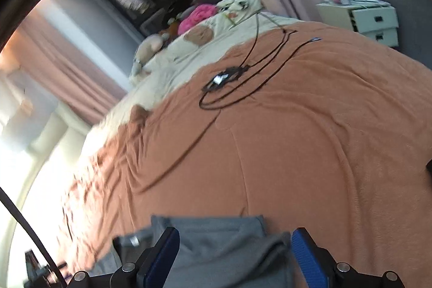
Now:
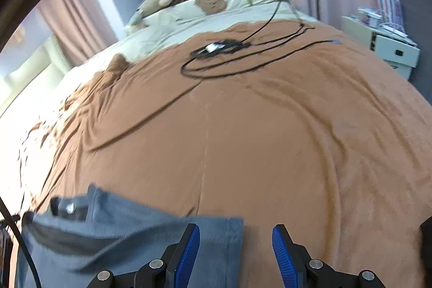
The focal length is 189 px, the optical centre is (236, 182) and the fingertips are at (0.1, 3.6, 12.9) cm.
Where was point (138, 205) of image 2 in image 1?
[201, 219]
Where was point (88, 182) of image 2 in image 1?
[147, 215]
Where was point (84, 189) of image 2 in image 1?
[146, 222]
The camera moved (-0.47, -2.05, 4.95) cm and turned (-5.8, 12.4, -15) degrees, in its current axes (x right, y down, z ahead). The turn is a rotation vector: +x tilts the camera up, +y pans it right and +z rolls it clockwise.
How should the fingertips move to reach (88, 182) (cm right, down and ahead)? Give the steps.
In image 1: (147, 215)
Lens distortion: too large to triangulate
Depth ≈ 23.1 cm
Right of the camera ≈ -23.4 cm
Down from the camera ≈ 0.0 cm
Offset = (right, down, depth) - fingertips = (-23.4, 0.0, 23.1) - (0.1, 3.6, 12.9) = (-23.5, -3.6, 10.2) cm
Between the fingers? no
